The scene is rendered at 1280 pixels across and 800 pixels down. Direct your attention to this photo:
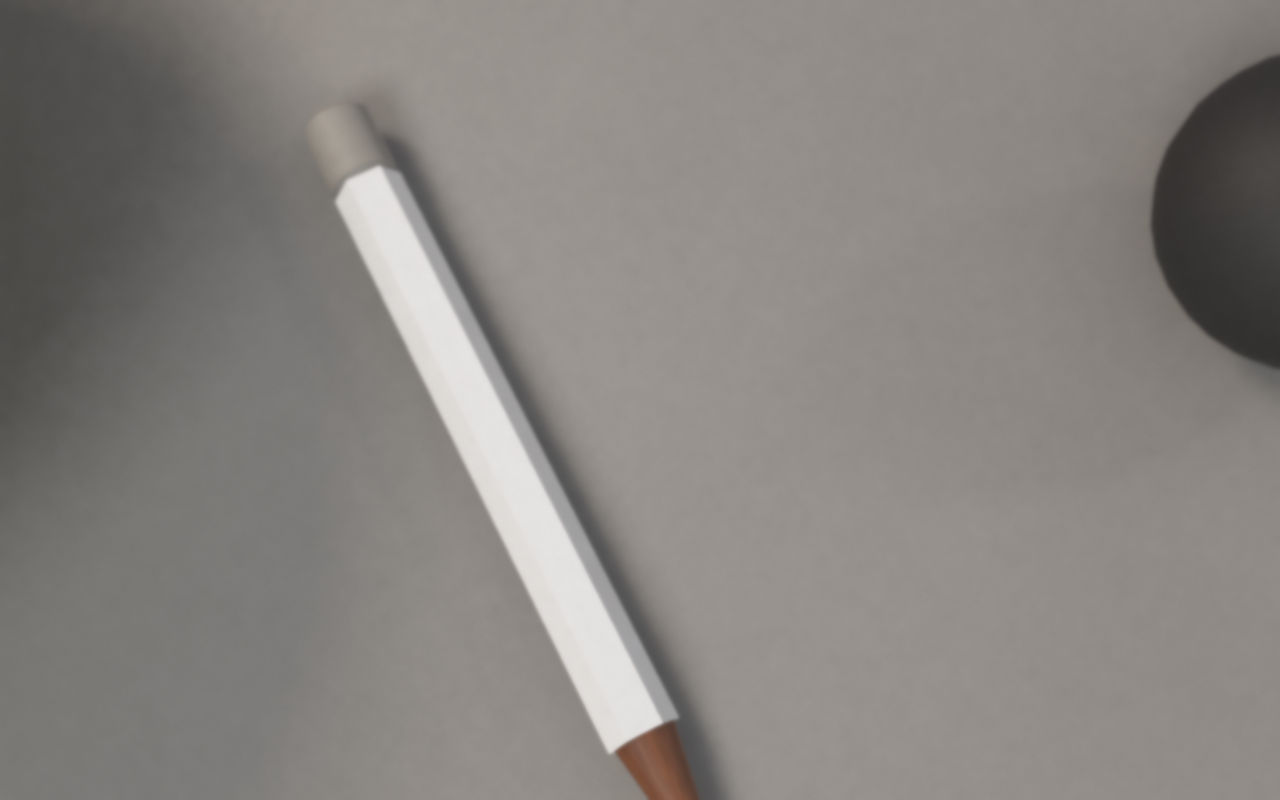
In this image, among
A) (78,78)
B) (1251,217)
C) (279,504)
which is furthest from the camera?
(78,78)

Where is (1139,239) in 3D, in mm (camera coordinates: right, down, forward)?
(73, -23, 234)

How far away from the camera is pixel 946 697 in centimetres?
21.3

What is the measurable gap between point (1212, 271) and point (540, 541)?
0.302 ft

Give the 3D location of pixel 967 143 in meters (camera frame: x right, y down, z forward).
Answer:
(0.049, -0.038, 0.238)

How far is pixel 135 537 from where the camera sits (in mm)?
219

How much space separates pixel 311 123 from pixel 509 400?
0.050 m

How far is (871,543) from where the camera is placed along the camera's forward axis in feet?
0.719

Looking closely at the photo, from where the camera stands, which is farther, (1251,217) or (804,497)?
(804,497)

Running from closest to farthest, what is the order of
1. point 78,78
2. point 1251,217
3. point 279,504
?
point 1251,217
point 279,504
point 78,78

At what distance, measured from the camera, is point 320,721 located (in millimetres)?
211

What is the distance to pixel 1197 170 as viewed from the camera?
0.203 metres

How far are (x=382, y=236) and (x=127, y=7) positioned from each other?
0.060 meters

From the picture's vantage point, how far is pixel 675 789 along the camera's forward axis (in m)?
0.201

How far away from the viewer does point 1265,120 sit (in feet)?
0.647

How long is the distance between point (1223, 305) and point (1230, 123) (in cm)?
2.3

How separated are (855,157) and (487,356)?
6.3 centimetres

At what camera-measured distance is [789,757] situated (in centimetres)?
21.0

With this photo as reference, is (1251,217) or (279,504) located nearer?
(1251,217)

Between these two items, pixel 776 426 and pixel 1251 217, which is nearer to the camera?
pixel 1251 217

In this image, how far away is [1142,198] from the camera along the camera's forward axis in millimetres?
236

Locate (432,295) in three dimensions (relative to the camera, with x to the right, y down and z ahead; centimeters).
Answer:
(-2.8, -1.4, 22.0)
